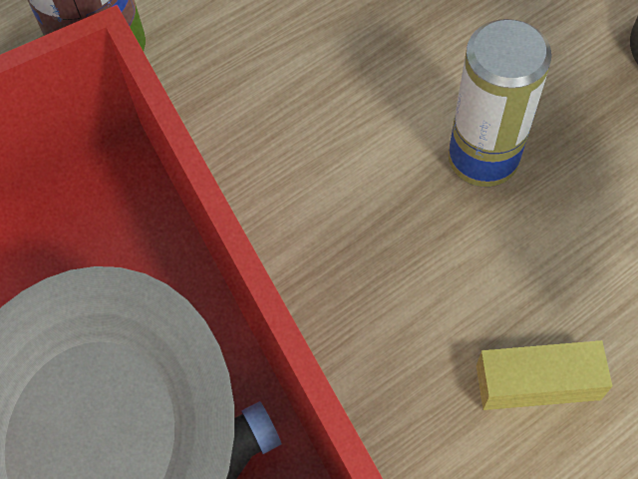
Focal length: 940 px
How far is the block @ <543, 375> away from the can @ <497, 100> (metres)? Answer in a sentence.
It comes to 0.178 meters.
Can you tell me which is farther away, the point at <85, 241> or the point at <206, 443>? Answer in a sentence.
The point at <85, 241> is further.
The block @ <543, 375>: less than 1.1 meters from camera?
Yep
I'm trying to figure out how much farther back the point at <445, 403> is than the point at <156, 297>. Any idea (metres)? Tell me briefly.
Roughly 0.092 meters.
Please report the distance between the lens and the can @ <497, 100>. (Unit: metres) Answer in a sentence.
It's about 0.598 meters away.
